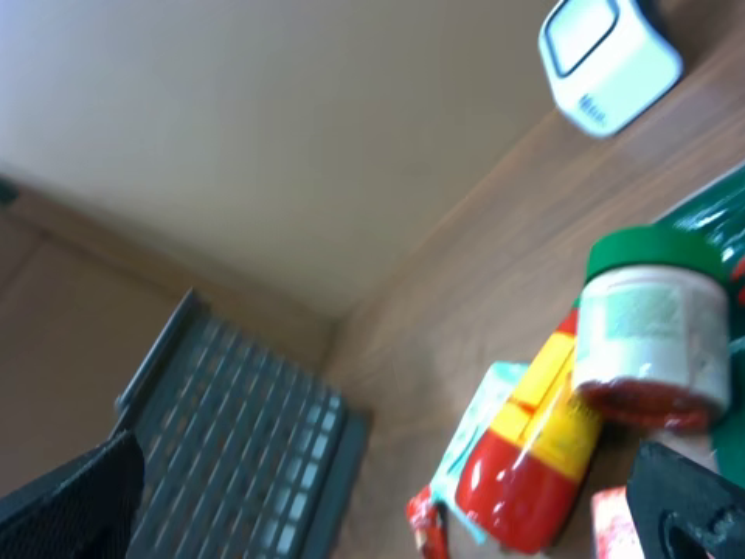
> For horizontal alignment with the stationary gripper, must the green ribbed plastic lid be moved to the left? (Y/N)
Y
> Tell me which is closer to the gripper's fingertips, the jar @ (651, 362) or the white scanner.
jar
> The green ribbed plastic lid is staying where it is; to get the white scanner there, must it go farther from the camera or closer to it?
closer
